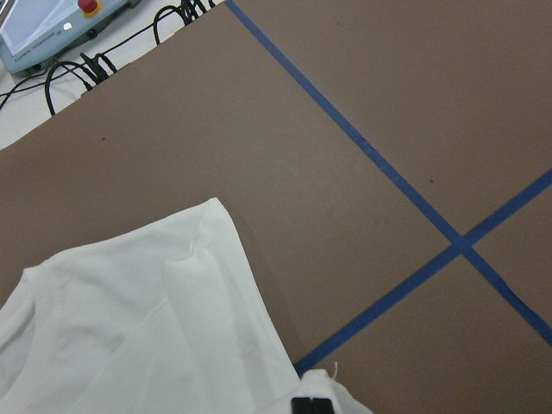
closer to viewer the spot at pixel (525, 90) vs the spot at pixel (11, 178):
The spot at pixel (525, 90).
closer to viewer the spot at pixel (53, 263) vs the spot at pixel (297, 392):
The spot at pixel (297, 392).
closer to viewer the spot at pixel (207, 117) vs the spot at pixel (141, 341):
The spot at pixel (141, 341).
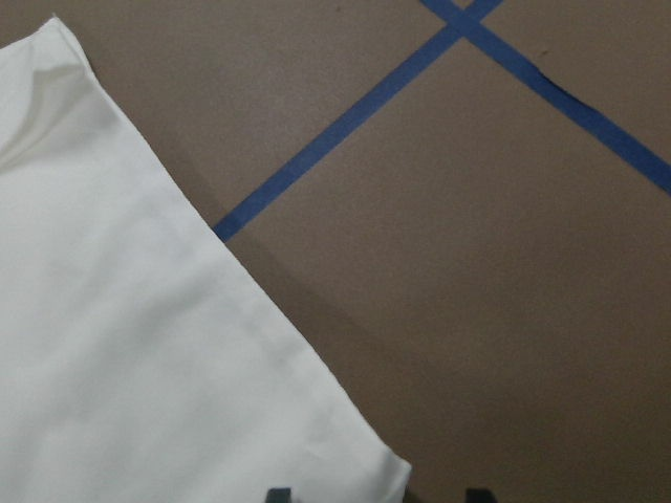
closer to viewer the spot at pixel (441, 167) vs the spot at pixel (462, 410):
The spot at pixel (462, 410).
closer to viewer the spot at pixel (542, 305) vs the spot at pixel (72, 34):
The spot at pixel (542, 305).
